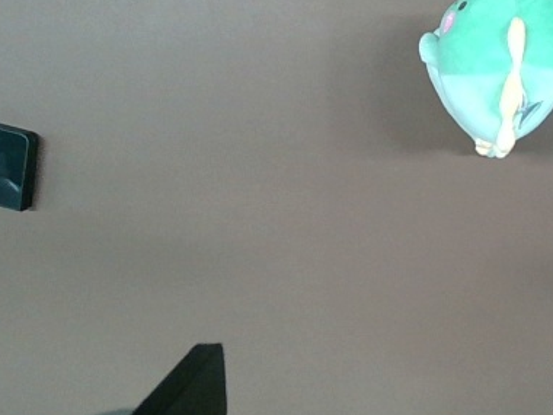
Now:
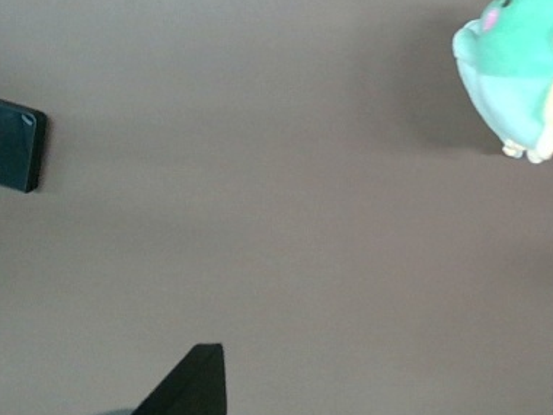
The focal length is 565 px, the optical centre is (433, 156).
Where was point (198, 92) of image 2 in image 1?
[183, 107]
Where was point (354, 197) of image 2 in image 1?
[336, 202]
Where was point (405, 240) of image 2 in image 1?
[387, 243]
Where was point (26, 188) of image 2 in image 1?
[21, 207]
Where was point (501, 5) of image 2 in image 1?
[458, 8]
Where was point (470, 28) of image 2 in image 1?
[434, 33]
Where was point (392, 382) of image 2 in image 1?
[381, 383]
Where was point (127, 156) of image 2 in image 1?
[117, 172]
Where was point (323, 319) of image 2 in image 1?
[312, 323]
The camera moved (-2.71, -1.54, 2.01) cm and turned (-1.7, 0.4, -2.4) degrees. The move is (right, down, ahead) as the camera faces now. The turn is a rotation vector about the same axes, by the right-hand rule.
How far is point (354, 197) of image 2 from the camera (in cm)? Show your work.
Same point in image 1: (336, 202)
Lens distortion: small
Without the rotation = (336, 202) rotated by (1.7, -0.4, 2.4) degrees = (331, 181)
Shift in x = 331 - 354 = -23 px
Pixels from centre = 331 - 433 = -102 px
Depth = (focal length * move right - pixels from centre * move ahead) / shift = (565 * (-2.71) - (-102) * 2.01) / (-23) = (-1531.15 - (-205.02)) / (-23) = -1326.13 / (-23) = 57.7 cm
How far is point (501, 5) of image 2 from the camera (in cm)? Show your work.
Same point in image 1: (458, 8)
Lens distortion: small
Without the rotation = (458, 8) rotated by (1.7, -0.4, 2.4) degrees = (461, -9)
Shift in x = 461 - 501 = -40 px
Pixels from centre = 461 - 433 = 28 px
Depth = (focal length * move right - pixels from centre * move ahead) / shift = (565 * (-2.71) - 28 * 2.01) / (-40) = (-1531.15 - 56.28) / (-40) = -1587.43 / (-40) = 39.7 cm
